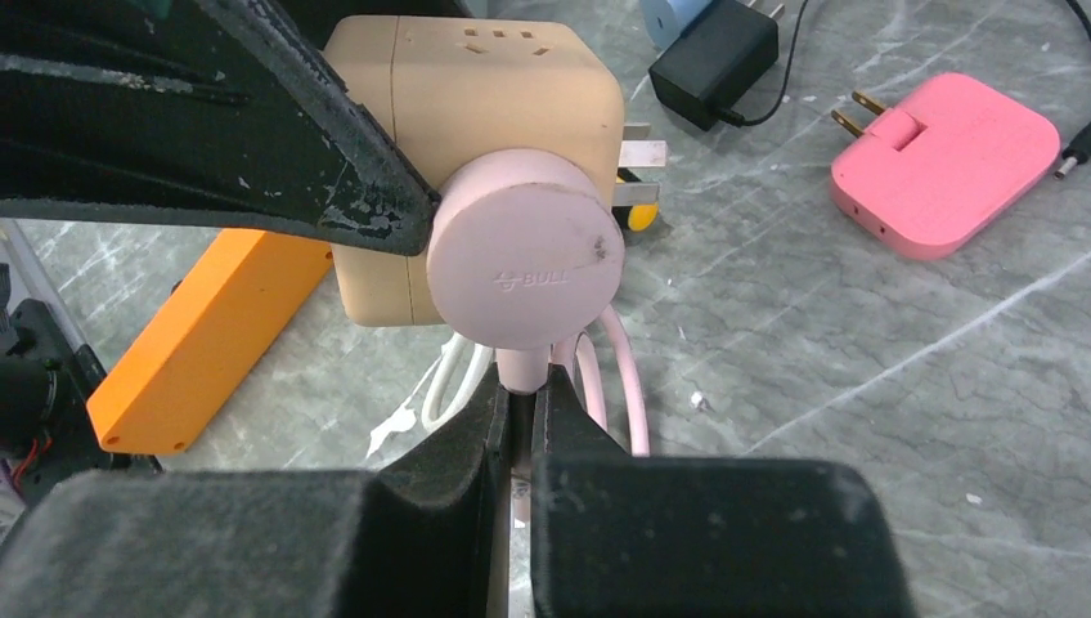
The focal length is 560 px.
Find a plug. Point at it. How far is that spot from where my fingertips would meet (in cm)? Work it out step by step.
Where the fingertips would meet: pixel (533, 376), depth: about 14.9 cm
Plug: pixel (724, 50), depth: about 24.6 cm
Forward = object depth - fingertip depth = 24.6 - 14.9 = 9.7 cm
Right of the fingertips: about 8.1 cm
Down from the fingertips: about -13.2 cm
Total distance = sqrt(forward^2 + right^2 + down^2) = sqrt(9.7^2 + 8.1^2 + (-13.2)^2) = 18.3 cm
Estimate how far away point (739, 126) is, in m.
0.261
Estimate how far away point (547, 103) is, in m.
0.100
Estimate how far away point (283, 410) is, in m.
0.314
